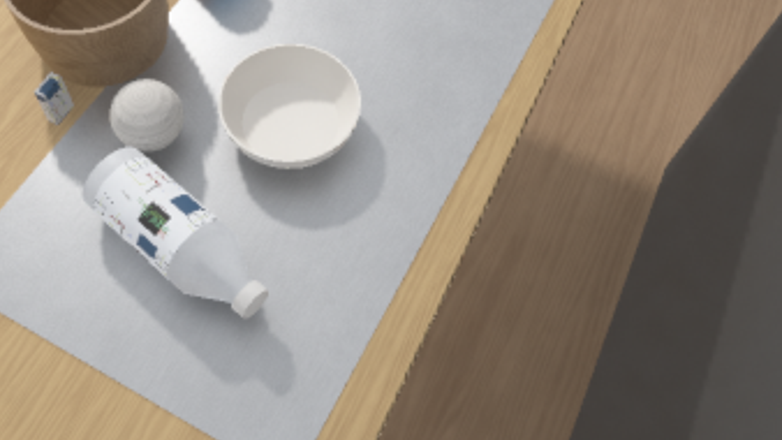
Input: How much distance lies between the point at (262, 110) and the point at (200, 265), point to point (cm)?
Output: 20.0 cm
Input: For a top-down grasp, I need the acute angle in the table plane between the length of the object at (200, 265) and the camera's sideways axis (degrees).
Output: 40 deg
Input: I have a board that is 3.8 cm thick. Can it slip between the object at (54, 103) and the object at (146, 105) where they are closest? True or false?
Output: true
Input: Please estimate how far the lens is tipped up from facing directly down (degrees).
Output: 26 deg
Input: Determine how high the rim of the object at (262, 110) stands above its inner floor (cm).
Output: 3.7 cm
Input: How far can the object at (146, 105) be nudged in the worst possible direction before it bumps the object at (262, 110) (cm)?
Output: 3.2 cm
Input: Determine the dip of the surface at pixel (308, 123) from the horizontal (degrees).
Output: 0 deg
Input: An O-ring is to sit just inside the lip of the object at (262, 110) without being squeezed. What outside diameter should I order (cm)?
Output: 12.8 cm
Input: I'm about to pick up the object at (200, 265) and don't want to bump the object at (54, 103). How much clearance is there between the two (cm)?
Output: 10.0 cm
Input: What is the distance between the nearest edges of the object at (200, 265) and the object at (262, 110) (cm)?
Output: 6.4 cm
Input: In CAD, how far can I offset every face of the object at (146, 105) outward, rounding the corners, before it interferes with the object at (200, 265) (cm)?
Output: 0.7 cm
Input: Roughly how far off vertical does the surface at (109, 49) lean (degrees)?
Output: 5 deg
